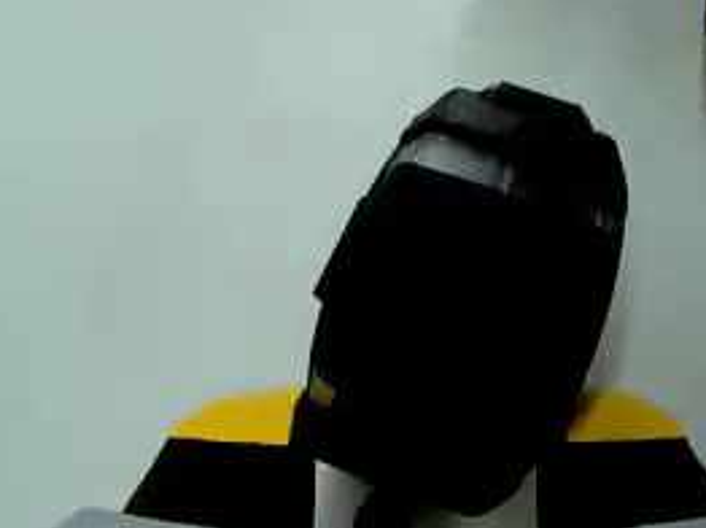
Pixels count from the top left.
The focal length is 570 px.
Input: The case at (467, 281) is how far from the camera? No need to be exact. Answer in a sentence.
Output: The distance from the camera to the case at (467, 281) is 3 inches.
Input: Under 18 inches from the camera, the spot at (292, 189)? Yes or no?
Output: yes
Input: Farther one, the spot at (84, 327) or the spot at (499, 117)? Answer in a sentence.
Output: Of the spot at (84, 327) and the spot at (499, 117), the one farther from the camera is the spot at (84, 327).
